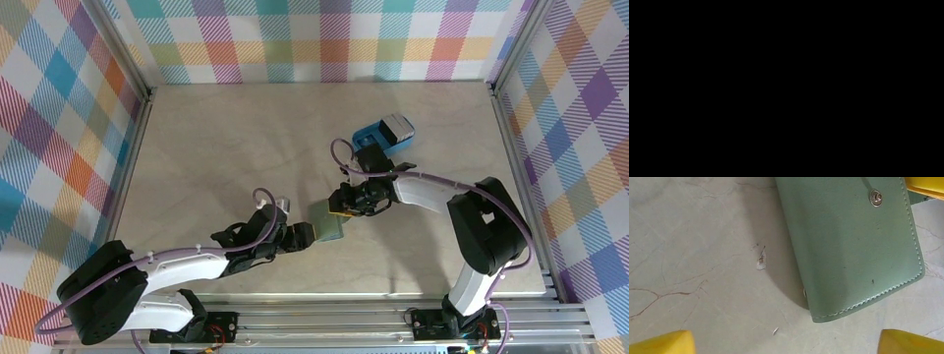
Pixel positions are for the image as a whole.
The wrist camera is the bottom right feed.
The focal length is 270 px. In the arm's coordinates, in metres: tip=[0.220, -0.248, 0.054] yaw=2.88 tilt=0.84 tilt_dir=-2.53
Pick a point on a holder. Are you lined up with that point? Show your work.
Holder: at (843, 207)
Where the gripper would land, going straight down: (737, 330)
Error right in the image ≈ 0.042 m
Error up in the image ≈ 0.058 m
Image right, in the arm's axes = (cos(yaw), sin(yaw)) = (cos(2.88), sin(2.88)) = (-0.966, 0.259)
Image up, in the arm's axes = (-sin(yaw), cos(yaw)) = (-0.259, -0.966)
Move = error right × image right + error up × image up = 0.042 × (-0.966, 0.259) + 0.058 × (-0.259, -0.966) = (-0.056, -0.045) m
Goal = tip + move = (0.220, -0.248) + (-0.056, -0.045) = (0.164, -0.293) m
Length of the move = √((-0.056)² + (-0.045)²) = 0.072 m
Lined up (within 0.02 m)? 0.072 ≥ 0.02, so no
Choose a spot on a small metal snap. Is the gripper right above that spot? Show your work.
Small metal snap: at (875, 198)
Where the gripper would land, going straight down: (737, 330)
Error right in the image ≈ 0.062 m
Error up in the image ≈ 0.064 m
Image right, in the arm's axes = (cos(yaw), sin(yaw)) = (cos(2.88), sin(2.88)) = (-0.966, 0.259)
Image up, in the arm's axes = (-sin(yaw), cos(yaw)) = (-0.259, -0.966)
Move = error right × image right + error up × image up = 0.062 × (-0.966, 0.259) + 0.064 × (-0.259, -0.966) = (-0.076, -0.046) m
Goal = tip + move = (0.220, -0.248) + (-0.076, -0.046) = (0.144, -0.294) m
Length of the move = √((-0.076)² + (-0.046)²) = 0.089 m
Lined up (within 0.02 m)? 0.089 ≥ 0.02, so no
